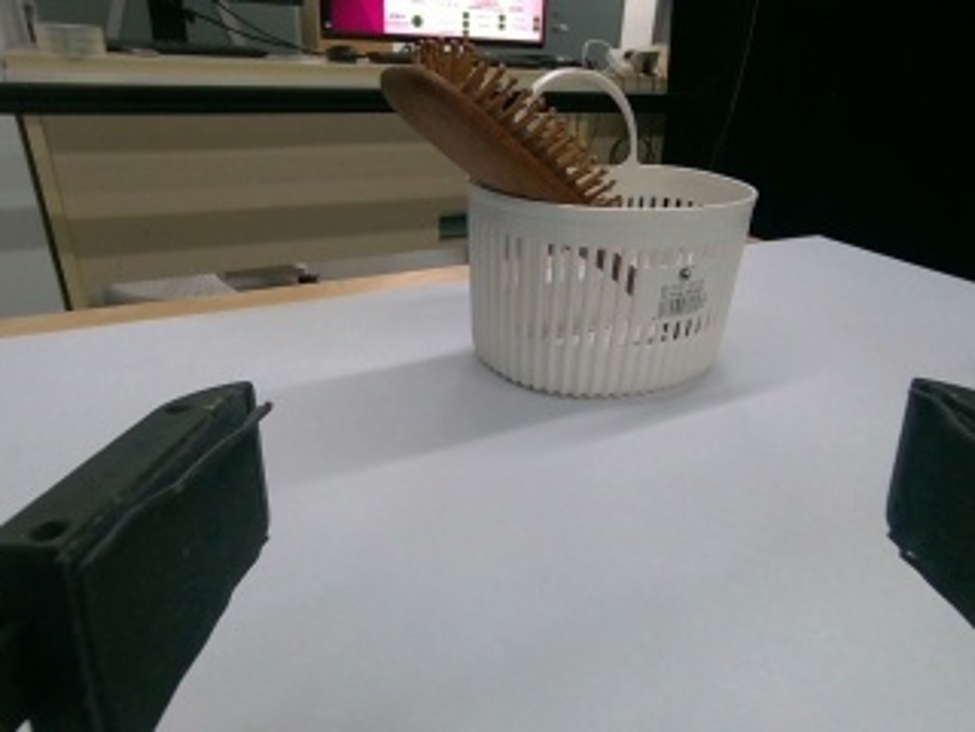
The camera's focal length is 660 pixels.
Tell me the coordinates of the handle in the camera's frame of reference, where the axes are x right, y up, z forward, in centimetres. (4.9, 16.4, 37.6)
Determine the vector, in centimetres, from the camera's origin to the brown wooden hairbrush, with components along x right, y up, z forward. (-0.8, 10.2, 27.5)
